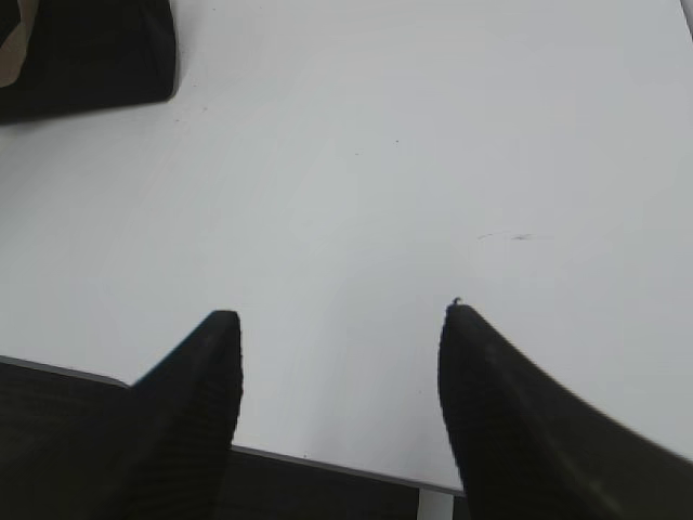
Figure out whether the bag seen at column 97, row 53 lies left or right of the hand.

left

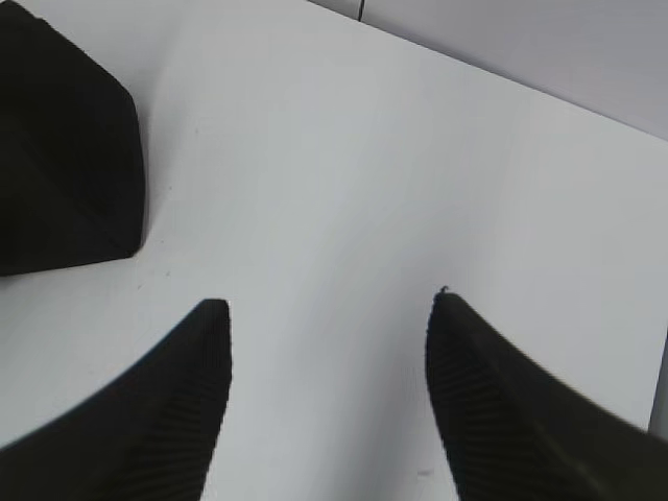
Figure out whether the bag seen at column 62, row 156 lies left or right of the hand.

left

